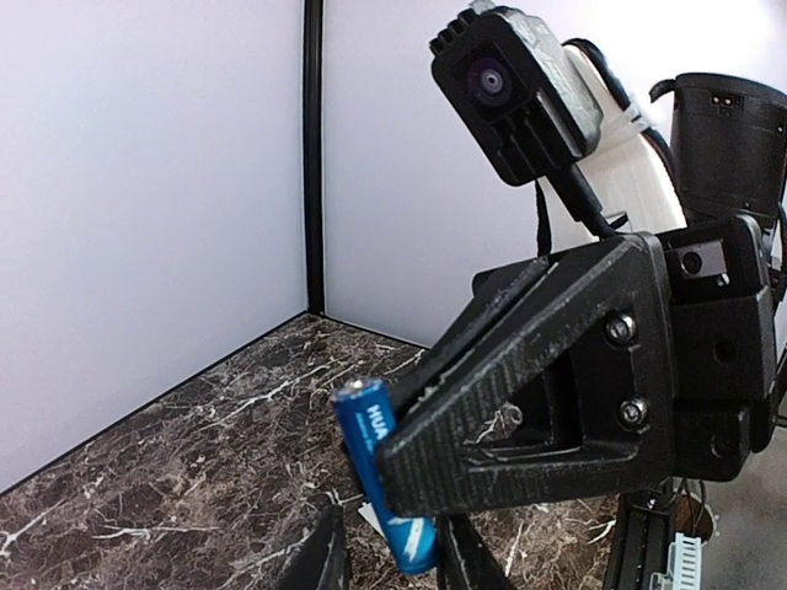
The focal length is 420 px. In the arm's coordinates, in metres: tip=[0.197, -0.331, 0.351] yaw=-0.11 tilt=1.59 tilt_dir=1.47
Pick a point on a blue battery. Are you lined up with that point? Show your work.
Blue battery: pixel (364, 411)
Going straight down, the gripper lands at: (393, 520)
Offset right in the picture: about -0.007 m
Offset up in the picture: about -0.001 m
Picture right, in the arm's axes = (cos(yaw), sin(yaw)) = (cos(-0.11), sin(-0.11)) = (0.994, -0.110)
Picture up, in the arm's axes = (-sin(yaw), cos(yaw)) = (0.110, 0.994)
Move = offset right * picture right + offset up * picture up = -0.007 * (0.994, -0.110) + (-0.001) * (0.110, 0.994) = (-0.007, 0.000) m
New position = tip + move = (0.197, -0.331) + (-0.007, 0.000) = (0.190, -0.331) m
Distance to move = sqrt((-0.007)^2 + 0.000^2) = 0.007 m
Lined up (within 0.02 m)? 0.007 < 0.02, so yes
